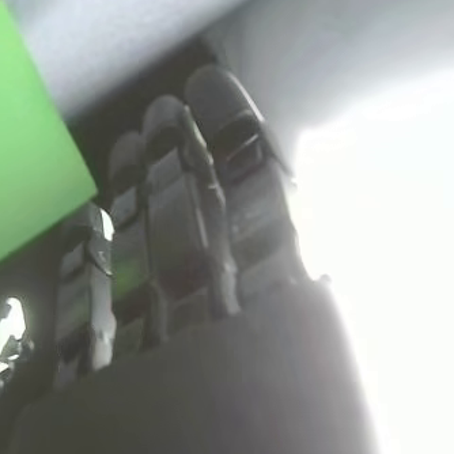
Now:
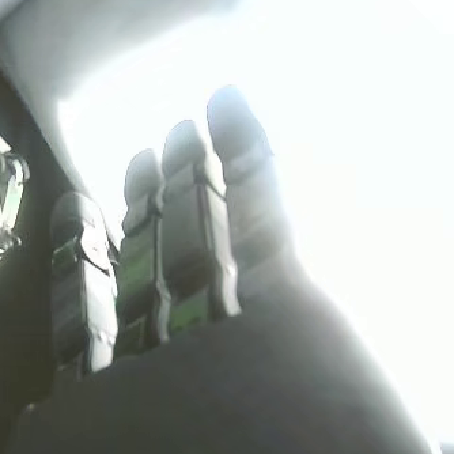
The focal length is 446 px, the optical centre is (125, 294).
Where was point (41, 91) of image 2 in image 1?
[279, 111]
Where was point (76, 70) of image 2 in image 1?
[352, 87]
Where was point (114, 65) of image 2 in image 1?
[433, 89]
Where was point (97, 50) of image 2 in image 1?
[404, 60]
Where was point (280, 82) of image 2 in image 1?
out of view
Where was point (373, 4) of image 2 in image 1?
out of view
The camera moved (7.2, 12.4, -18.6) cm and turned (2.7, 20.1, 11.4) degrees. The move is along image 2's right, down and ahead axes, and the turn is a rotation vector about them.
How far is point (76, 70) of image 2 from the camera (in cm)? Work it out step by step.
Same point in image 1: (352, 87)
Lens distortion: small
Corrected for the turn = (352, 87) rotated by (-2.7, -20.1, -11.4) degrees = (140, 107)
Disparity in x = 140 - 76 = 64 px
Pixels from centre = 140 - 125 = 15 px
Depth = (focal length × move right - pixels from centre × move ahead) / disparity = (446 × 7.2 - 15 × (-18.6)) / 64 = (3211.2 - (-279)) / 64 = 3490.2 / 64 = 54.5 cm
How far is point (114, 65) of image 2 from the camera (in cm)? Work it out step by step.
Same point in image 1: (433, 89)
Lens distortion: small
Corrected for the turn = (433, 89) rotated by (-2.7, -20.1, -11.4) degrees = (203, 106)
Disparity in x = 203 - 114 = 89 px
Pixels from centre = 203 - 125 = 78 px
Depth = (focal length × move right - pixels from centre × move ahead) / disparity = (446 × 7.2 - 78 × (-18.6)) / 89 = (3211.2 - (-1450.8)) / 89 = 4662 / 89 = 52.4 cm
